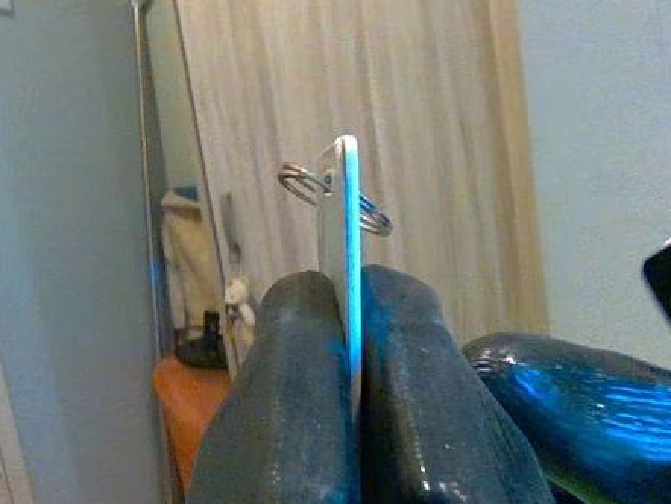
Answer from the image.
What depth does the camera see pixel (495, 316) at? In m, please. 0.841 m.
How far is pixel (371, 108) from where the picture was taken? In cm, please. 85.6 cm.
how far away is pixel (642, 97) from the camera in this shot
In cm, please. 59.2 cm.
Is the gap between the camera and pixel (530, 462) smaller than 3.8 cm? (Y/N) N.
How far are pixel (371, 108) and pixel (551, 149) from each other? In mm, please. 285 mm.
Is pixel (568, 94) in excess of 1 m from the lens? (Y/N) N.
